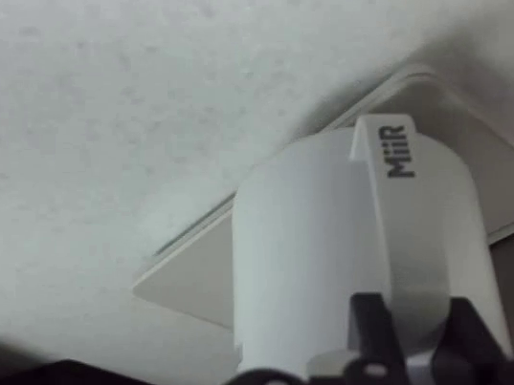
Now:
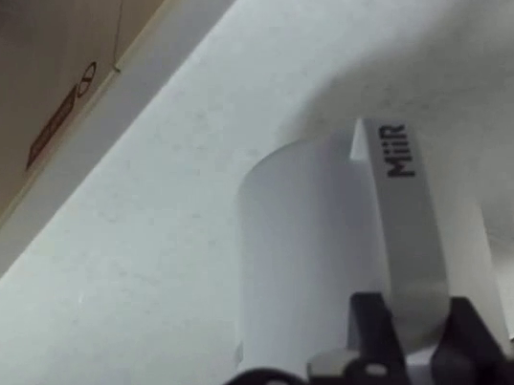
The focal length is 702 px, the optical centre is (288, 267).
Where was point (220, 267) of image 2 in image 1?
[83, 124]
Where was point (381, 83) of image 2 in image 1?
out of view
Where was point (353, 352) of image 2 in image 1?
on the gripper
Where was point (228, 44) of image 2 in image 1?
out of view
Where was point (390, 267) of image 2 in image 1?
moved
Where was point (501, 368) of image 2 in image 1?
on the gripper
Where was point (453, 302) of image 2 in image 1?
on the gripper
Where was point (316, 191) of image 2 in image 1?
moved
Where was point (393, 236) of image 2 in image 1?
moved
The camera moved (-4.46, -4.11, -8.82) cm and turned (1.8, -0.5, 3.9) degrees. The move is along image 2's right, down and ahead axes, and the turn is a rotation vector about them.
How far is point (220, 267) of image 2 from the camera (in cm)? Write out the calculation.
Match in image 1: (83, 124)
Lens distortion: small
Corrected for the turn = (83, 124) rotated by (-1.8, 0.5, -3.9) degrees = (82, 161)
Disparity in x = 82 - 220 = -138 px
Pixels from centre = 82 - 288 = -206 px
Depth = (focal length × move right - pixels from centre × move ahead) / disparity = (702 × (-4.46) - (-206) × (-8.82)) / (-138) = (-3130.92 - 1816.92) / (-138) = -4947.84 / (-138) = 35.9 cm
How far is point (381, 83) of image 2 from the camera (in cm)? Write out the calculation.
Match in image 1: out of view, so can't triangulate
Depth by eye ≈ 26.5 cm
